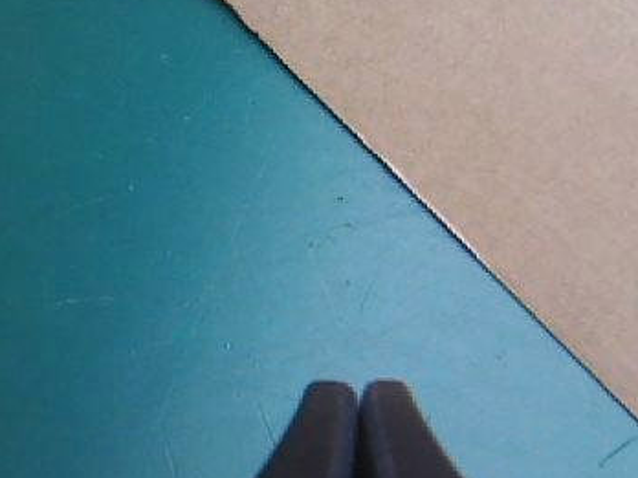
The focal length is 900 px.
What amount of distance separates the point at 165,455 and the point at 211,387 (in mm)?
19

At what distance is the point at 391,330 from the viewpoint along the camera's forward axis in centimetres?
23.1

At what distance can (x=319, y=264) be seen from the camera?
0.779 feet

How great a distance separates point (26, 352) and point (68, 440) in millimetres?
25

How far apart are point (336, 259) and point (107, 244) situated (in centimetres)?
6.1

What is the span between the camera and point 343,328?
0.759ft

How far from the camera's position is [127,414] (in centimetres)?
22.7

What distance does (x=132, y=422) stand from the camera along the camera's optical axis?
226 mm

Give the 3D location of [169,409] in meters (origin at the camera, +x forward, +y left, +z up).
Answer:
(0.227, 0.037, -0.042)

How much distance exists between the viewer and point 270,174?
0.247m

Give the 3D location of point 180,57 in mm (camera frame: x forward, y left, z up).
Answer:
(261, 40, 52)

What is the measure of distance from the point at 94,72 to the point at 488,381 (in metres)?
0.140

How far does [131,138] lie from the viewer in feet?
0.830

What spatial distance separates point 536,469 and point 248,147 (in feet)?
0.369

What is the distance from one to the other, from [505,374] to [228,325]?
71 mm

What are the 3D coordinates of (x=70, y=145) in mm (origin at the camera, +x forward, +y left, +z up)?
(253, 69, 26)

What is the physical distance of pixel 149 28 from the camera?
0.265m

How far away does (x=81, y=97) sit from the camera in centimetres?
25.8
